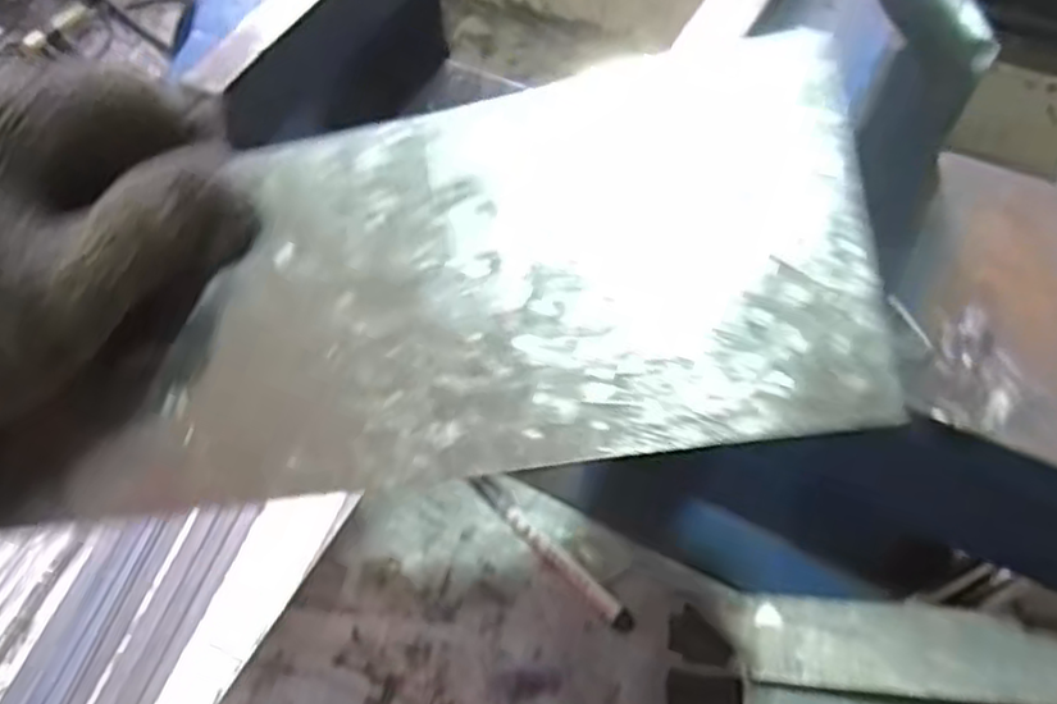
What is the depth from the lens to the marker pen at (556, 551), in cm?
52.6
